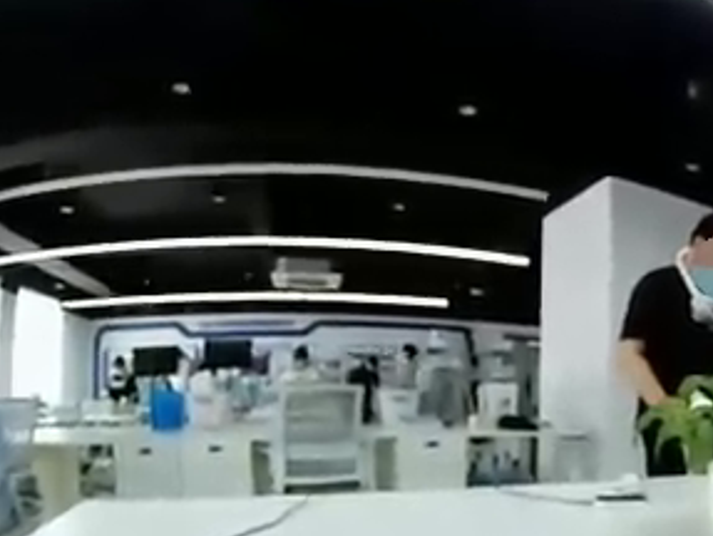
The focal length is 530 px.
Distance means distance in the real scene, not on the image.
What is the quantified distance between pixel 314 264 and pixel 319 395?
128.41 inches

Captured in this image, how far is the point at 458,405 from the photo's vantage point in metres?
3.409

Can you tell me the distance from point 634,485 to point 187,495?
7.145 feet

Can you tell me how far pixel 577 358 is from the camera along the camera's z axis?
3.351 meters

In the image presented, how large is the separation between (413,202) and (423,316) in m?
1.483

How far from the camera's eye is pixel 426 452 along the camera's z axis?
2.699 m

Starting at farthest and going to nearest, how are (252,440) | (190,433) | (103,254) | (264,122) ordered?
(103,254)
(264,122)
(190,433)
(252,440)

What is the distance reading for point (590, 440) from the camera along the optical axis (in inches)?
118.25

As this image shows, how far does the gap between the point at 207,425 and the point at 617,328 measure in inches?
104.75

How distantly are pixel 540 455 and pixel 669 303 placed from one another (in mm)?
2447

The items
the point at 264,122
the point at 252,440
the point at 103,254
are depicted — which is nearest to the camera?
the point at 252,440

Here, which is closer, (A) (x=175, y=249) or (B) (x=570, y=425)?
(B) (x=570, y=425)

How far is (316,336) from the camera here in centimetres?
557.5

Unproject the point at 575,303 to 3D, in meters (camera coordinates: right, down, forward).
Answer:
(1.524, 0.213, 3.481)

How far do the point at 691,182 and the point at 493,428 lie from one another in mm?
2267

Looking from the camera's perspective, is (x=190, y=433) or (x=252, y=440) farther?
(x=190, y=433)

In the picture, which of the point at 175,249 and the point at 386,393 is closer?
the point at 386,393

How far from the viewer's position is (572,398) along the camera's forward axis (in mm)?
3312

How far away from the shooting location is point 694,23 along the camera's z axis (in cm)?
188.0

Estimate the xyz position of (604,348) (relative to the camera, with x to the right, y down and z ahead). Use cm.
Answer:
(156.5, 46.6, 304.1)

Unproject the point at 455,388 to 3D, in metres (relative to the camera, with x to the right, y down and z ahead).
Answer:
(0.679, 0.824, 3.476)

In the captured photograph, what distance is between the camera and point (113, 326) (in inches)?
231.30

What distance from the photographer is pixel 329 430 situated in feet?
8.479
